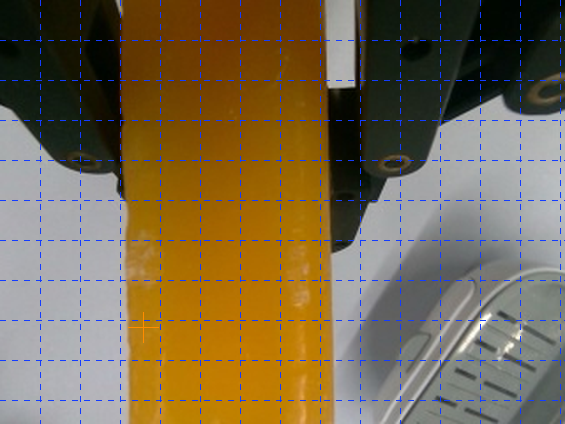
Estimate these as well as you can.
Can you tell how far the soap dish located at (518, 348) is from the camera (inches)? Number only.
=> 7.2
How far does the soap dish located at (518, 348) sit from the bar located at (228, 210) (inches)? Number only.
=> 7.1
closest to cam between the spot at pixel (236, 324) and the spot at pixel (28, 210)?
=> spot at pixel (236, 324)
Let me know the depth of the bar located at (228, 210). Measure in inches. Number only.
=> 2.7
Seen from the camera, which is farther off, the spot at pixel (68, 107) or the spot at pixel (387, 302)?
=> spot at pixel (387, 302)
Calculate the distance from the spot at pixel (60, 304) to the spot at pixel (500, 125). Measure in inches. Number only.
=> 10.3
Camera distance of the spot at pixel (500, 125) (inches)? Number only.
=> 7.9
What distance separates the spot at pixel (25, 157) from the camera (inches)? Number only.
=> 8.2
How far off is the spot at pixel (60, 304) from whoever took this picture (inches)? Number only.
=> 8.6
